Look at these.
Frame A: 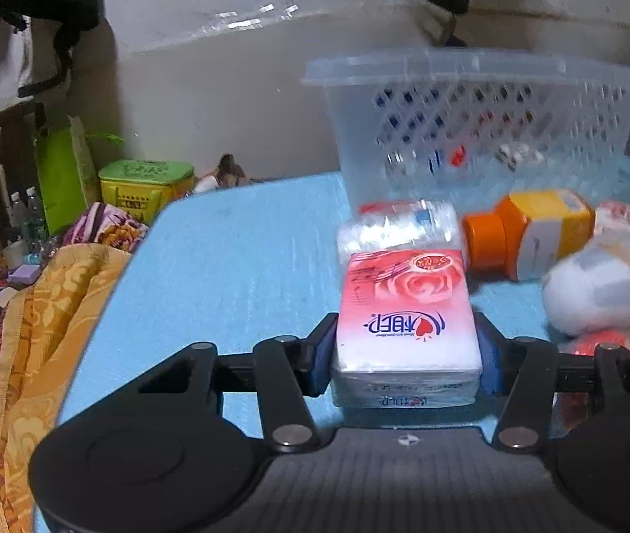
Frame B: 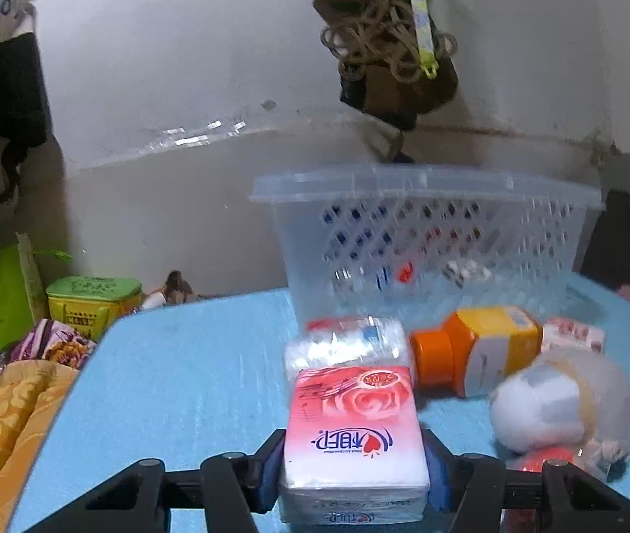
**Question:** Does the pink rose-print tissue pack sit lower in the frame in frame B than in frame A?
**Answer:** Yes

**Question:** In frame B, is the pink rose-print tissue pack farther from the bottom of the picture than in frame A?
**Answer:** No

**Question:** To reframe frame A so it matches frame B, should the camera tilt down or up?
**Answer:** Up

